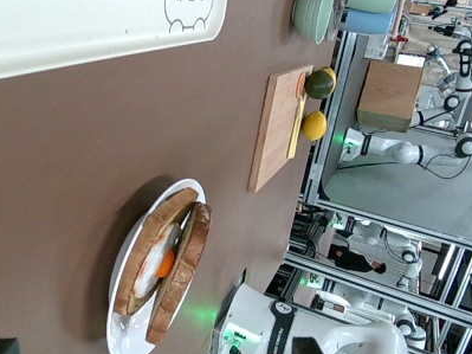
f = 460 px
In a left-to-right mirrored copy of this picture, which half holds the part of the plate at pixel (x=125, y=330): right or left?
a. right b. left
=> a. right
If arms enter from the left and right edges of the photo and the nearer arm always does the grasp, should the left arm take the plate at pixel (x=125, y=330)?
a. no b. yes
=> b. yes
